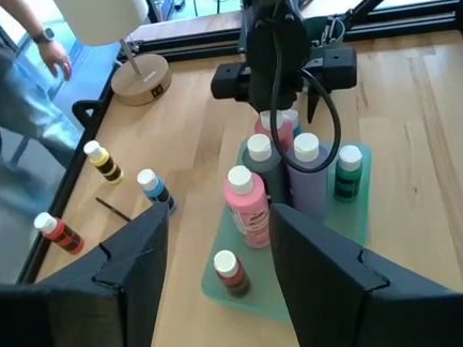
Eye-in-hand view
Can the hand, opened 1cm, get around the green bottle at (346, 174)?
(A) No
(B) Yes
A

The purple bottle at (309, 180) and the small brown bottle at (230, 275): distance?
(A) 14.9cm
(B) 31.6cm
A

What's the distance to the pink bottle at (247, 210) from the camera position?
(A) 27.6cm
(B) 41.5cm
B

